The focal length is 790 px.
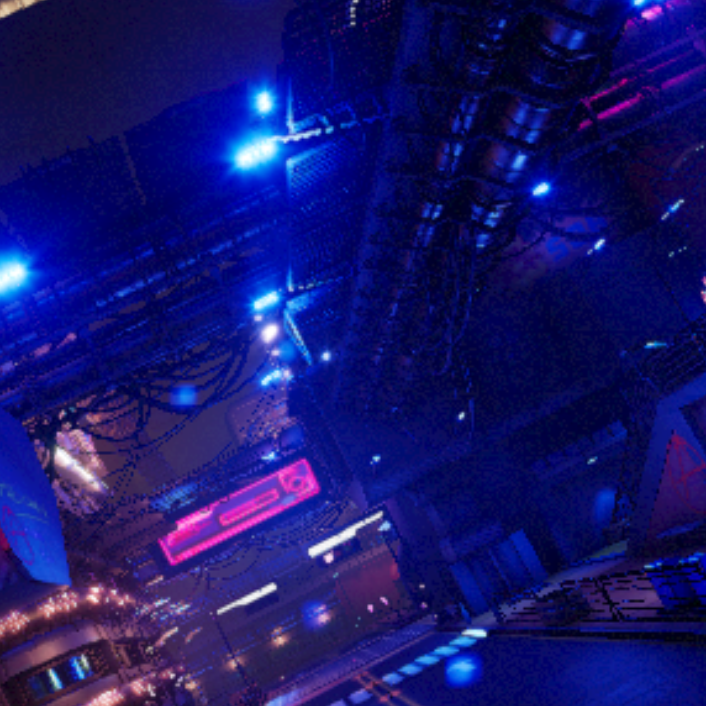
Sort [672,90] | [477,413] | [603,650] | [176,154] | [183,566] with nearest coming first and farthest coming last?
1. [603,650]
2. [176,154]
3. [672,90]
4. [477,413]
5. [183,566]

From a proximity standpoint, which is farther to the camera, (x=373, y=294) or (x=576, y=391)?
(x=576, y=391)

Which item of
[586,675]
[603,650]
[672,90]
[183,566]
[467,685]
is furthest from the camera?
[183,566]

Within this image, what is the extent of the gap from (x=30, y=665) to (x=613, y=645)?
2380 centimetres

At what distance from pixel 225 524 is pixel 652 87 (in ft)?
125

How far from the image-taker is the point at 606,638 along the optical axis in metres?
19.4

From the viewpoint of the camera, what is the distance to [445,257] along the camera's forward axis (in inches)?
940

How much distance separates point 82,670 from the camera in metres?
32.1

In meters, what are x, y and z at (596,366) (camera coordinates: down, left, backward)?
(1.11, -12.30, -41.82)

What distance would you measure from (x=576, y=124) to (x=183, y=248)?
600 inches

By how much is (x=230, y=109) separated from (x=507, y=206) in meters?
10.9

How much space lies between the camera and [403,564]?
59.6 m

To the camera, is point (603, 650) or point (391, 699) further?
point (391, 699)

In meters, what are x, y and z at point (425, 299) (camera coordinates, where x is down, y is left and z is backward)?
(-1.41, -2.24, -26.07)

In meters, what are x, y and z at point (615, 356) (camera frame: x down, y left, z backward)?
(0.62, -13.07, -41.27)

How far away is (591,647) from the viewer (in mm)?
19054

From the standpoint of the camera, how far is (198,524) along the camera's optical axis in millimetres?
55910

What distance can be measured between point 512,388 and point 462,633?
43.5 feet

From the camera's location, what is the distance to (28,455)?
924 inches

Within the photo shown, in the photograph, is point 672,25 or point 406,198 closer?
point 406,198

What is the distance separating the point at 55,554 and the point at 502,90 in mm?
15388

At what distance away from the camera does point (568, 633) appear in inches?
857

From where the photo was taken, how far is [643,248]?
4332 centimetres
